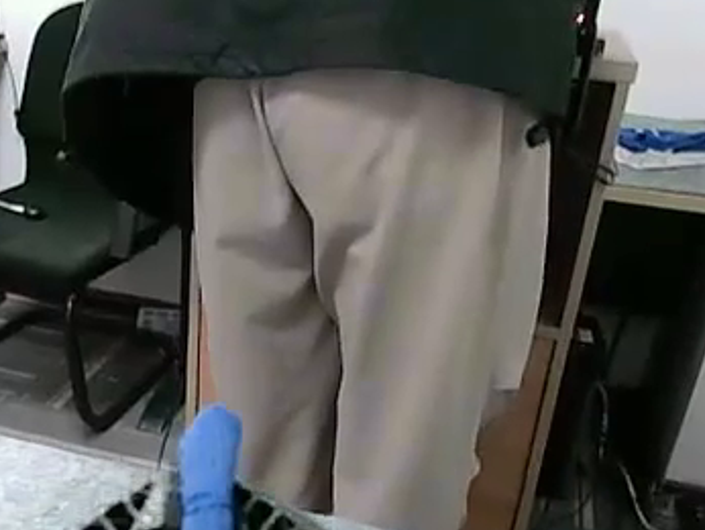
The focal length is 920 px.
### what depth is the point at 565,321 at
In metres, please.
1.395 metres.

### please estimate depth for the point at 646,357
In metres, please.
1.799 metres.

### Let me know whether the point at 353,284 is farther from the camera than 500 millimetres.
Yes.

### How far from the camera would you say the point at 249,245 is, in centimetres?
86.2 centimetres.

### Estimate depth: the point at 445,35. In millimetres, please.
727 millimetres.

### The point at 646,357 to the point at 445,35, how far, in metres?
1.222 metres.

